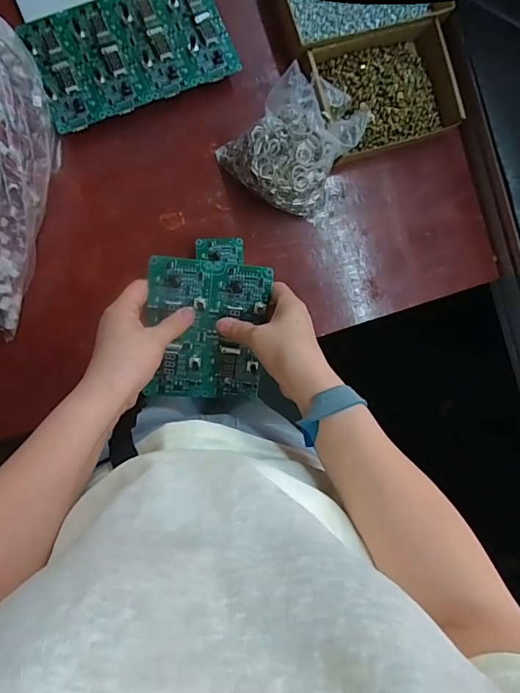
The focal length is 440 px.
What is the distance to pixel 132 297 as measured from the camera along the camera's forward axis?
390 mm

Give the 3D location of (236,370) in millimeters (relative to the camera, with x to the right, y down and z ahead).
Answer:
(-23, 24, 446)

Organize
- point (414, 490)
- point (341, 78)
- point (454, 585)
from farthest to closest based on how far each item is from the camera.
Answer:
point (341, 78) > point (414, 490) > point (454, 585)

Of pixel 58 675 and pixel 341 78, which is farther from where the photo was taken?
pixel 341 78

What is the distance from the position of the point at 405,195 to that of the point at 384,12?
230 mm

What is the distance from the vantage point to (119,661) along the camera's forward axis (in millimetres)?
157

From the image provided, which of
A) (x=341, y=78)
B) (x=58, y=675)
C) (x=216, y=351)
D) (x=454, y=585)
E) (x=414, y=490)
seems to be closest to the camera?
(x=58, y=675)

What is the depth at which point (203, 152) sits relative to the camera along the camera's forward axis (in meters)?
0.559

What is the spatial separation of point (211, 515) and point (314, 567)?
0.066m

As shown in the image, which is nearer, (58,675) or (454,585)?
(58,675)

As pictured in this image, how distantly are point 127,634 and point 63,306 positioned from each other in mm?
456

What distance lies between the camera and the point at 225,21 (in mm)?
551

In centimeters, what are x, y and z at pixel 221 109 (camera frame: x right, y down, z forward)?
(-4.9, -30.0, 55.9)

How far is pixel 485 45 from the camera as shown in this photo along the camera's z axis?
55.6 cm

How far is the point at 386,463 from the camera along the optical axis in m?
0.337

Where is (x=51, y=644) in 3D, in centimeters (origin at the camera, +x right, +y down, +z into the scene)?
(-7.4, 10.5, 15.6)

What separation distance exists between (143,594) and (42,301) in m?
0.454

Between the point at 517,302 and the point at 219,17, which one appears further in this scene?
the point at 517,302

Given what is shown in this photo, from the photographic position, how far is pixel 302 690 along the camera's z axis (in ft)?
0.531

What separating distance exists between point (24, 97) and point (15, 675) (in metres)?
0.505

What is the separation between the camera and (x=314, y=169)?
508 mm

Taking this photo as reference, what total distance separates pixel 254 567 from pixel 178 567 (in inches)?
1.34

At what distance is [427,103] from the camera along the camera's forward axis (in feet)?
1.903
